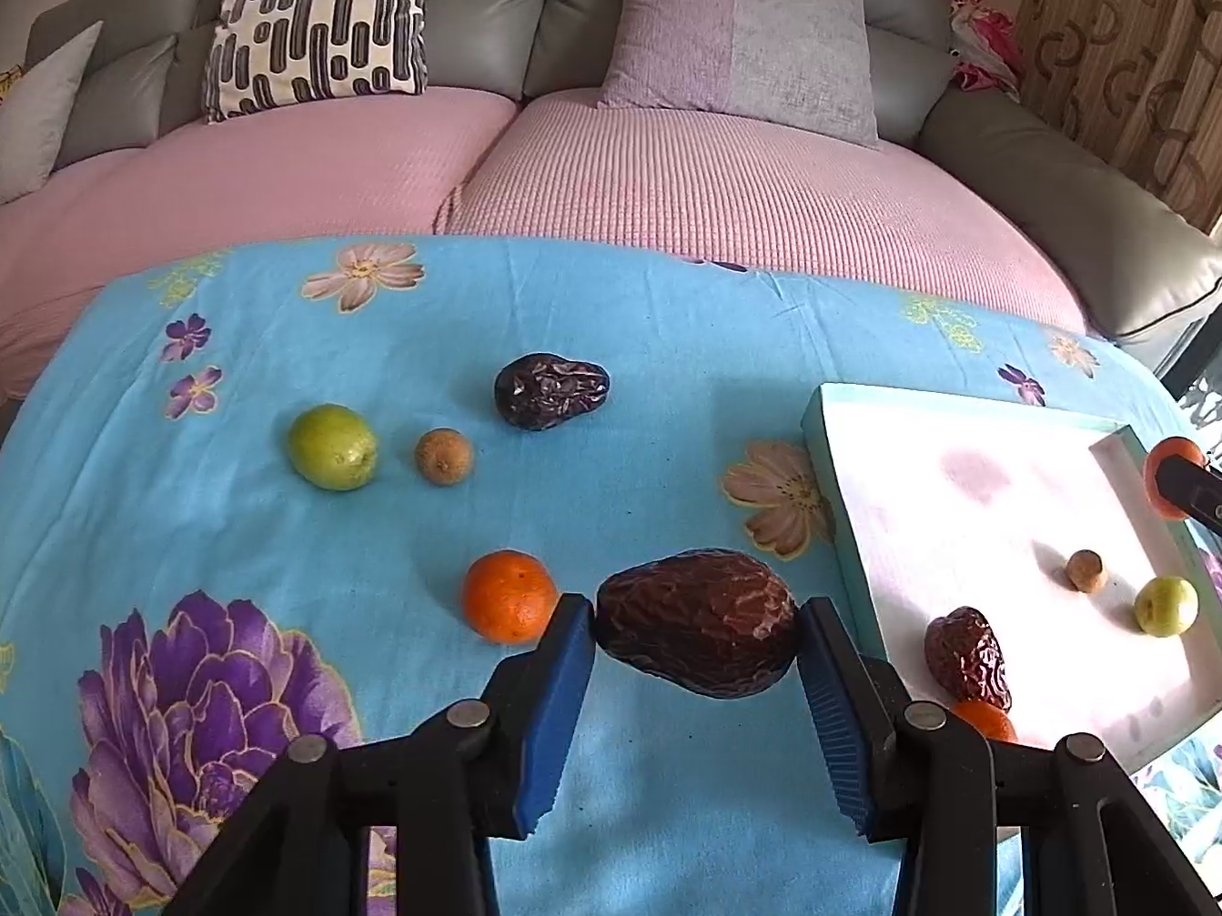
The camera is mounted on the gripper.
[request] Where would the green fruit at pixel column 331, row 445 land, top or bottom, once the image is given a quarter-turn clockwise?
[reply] top
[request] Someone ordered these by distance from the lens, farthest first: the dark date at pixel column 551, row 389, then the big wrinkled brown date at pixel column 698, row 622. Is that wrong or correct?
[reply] correct
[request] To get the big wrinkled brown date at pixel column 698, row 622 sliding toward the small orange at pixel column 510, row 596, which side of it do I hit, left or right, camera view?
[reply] right
